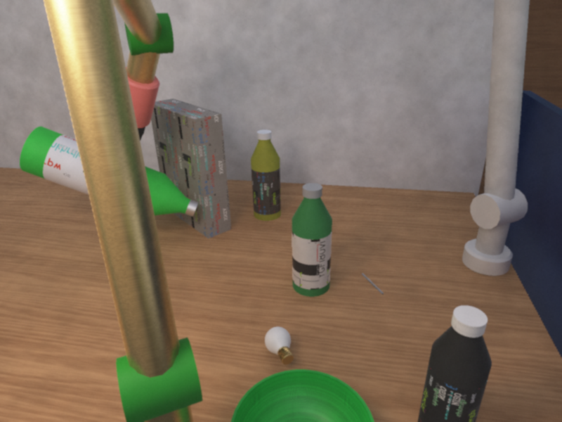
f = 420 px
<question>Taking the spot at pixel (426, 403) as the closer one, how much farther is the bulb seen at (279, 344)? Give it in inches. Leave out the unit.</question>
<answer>4.5</answer>
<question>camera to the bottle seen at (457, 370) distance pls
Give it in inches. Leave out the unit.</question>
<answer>15.7</answer>
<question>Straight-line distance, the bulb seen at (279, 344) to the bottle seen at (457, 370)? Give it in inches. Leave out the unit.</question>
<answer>9.3</answer>
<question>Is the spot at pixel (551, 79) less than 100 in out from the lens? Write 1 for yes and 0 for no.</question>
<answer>1</answer>
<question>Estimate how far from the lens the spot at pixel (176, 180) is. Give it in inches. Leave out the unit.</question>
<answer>35.3</answer>
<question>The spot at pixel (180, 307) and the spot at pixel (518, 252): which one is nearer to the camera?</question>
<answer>spot at pixel (180, 307)</answer>
